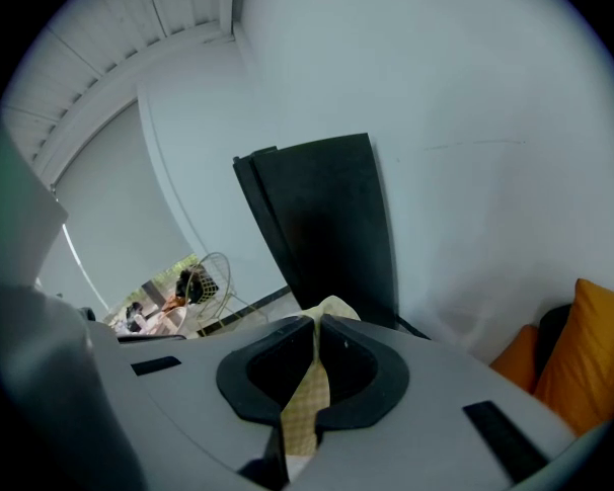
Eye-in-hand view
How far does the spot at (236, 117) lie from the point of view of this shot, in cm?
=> 92.8cm, roughly.
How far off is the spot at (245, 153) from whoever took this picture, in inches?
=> Estimated at 40.7in.
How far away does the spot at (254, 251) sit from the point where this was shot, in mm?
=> I'd say 1276mm.
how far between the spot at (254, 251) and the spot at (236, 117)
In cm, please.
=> About 109.5cm apart.
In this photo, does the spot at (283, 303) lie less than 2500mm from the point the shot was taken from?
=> yes
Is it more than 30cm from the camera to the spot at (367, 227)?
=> yes
